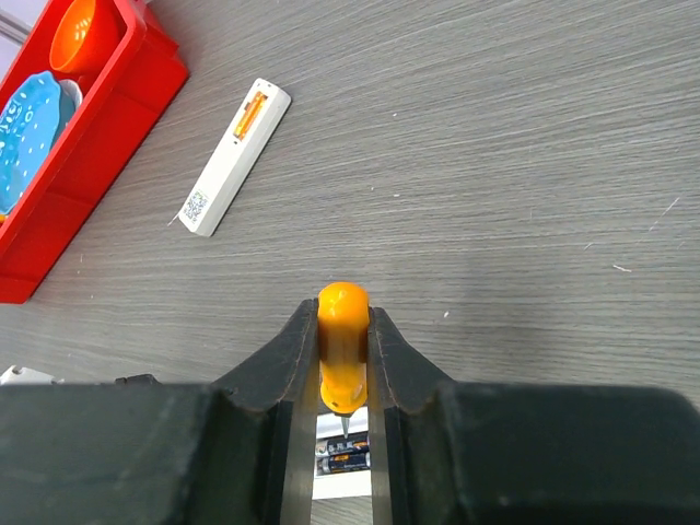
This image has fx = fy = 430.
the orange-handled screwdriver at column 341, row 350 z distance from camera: 0.13 m
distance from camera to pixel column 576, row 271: 0.23 m
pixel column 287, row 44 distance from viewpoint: 0.40 m
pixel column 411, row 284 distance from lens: 0.28 m
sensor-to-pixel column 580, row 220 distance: 0.23 m
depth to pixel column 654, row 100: 0.22 m
